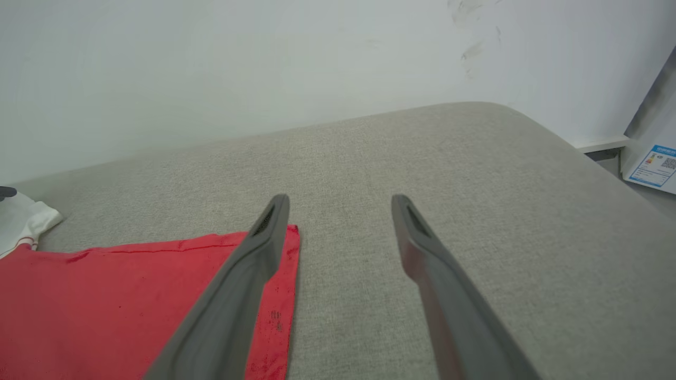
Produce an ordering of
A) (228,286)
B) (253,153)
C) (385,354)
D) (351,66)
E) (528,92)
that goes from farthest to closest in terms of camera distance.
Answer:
(528,92)
(351,66)
(253,153)
(385,354)
(228,286)

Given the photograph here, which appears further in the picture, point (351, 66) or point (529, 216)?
point (351, 66)

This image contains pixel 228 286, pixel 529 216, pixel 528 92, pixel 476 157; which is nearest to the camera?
pixel 228 286

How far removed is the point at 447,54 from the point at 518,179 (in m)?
0.370

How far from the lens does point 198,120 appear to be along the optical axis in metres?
0.547

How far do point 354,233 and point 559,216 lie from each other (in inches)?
6.85

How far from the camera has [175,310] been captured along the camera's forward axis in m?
0.184

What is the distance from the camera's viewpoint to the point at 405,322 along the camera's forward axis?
0.165 meters

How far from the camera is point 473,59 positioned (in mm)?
519

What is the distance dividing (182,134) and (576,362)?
67.6 cm

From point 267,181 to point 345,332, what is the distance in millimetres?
181

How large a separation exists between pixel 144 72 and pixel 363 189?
19.80 inches

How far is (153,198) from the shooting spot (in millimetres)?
296

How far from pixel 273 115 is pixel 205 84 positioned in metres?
0.142

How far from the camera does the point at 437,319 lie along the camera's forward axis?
0.066 m

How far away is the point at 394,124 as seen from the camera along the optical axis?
36.3cm

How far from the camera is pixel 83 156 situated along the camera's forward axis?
0.573 metres

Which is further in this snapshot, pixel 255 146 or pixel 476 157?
pixel 255 146

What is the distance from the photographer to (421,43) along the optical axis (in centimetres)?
49.3

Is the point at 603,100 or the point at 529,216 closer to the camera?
the point at 529,216

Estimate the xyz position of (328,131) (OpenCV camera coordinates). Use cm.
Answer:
(-1.3, -8.3, 37.6)

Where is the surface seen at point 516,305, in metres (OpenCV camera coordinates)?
(0.117, 0.077, 0.165)

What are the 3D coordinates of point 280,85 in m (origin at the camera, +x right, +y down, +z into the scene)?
(-0.115, -0.207, 0.518)
